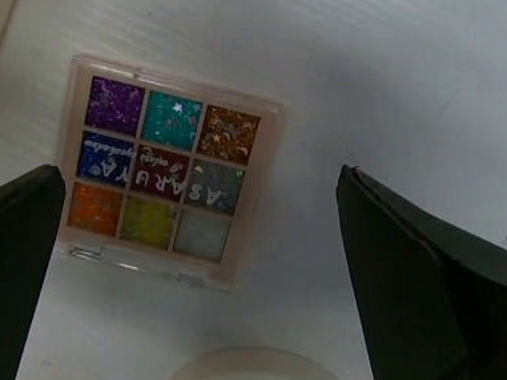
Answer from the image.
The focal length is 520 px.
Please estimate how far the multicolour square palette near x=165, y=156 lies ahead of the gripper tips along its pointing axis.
Approximately 2.1 centimeters

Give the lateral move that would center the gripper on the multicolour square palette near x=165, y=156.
1.3 centimeters to the left

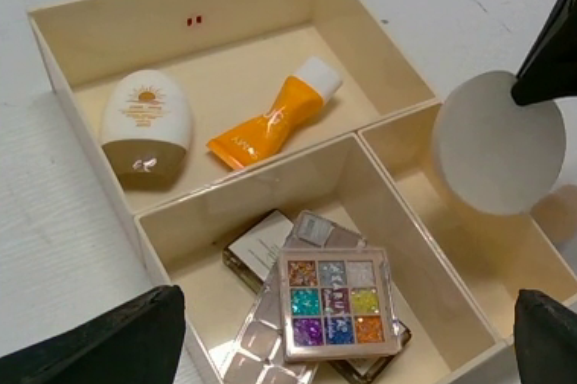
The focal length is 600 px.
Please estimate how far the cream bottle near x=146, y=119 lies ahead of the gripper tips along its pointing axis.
Approximately 23.8 centimeters

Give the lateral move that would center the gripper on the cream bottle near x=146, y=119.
14.9 centimeters to the left

